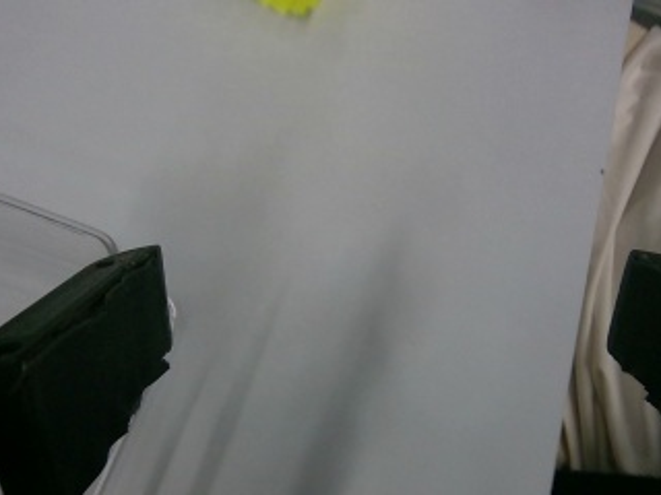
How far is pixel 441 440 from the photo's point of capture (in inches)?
7.54

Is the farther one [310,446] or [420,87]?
[420,87]

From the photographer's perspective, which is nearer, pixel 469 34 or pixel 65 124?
pixel 65 124

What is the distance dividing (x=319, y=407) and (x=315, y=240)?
76 millimetres

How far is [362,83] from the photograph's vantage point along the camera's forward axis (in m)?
0.247

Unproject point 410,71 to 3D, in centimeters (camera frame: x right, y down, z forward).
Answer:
(4.5, -10.0, 25.1)

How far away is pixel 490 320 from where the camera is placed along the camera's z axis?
208 millimetres

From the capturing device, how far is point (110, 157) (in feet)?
0.739

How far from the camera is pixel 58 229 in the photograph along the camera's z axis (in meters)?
0.212

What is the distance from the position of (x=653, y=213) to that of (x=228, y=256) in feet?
0.765

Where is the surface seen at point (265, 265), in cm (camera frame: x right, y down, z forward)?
(-3.0, 0.8, 21.3)

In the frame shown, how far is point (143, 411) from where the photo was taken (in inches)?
7.49

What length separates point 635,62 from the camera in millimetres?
302

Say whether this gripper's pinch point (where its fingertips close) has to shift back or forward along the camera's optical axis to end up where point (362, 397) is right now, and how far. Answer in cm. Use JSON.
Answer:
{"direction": "forward", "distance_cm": 8.3}

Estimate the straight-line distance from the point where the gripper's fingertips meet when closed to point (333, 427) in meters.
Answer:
0.106

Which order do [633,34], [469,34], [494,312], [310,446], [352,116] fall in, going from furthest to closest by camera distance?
[633,34] > [469,34] > [352,116] > [494,312] > [310,446]

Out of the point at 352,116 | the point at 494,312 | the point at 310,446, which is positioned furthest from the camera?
the point at 352,116

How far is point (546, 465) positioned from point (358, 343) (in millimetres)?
96

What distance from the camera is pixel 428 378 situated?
7.86 inches

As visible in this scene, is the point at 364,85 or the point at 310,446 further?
the point at 364,85

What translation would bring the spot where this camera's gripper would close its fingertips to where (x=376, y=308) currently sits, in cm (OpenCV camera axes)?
(0.8, 2.1, 9.5)

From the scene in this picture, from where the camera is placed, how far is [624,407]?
0.742 ft

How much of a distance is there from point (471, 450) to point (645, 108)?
0.790 ft

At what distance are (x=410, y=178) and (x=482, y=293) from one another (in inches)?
2.69

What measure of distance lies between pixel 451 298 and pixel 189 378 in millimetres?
124

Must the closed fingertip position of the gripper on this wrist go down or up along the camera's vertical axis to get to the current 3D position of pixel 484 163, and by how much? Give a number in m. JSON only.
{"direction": "up", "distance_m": 0.052}

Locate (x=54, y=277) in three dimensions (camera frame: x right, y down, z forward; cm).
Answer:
(-12.4, 1.4, 20.6)
